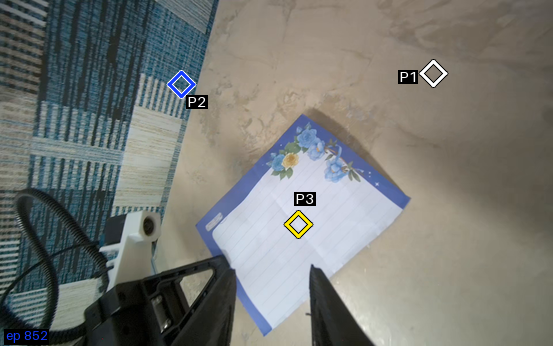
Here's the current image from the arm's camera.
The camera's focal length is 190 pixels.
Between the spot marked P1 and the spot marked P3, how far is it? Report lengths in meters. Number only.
0.165

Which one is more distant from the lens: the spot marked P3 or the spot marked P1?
spot marked P3

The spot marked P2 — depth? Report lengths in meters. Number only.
0.499

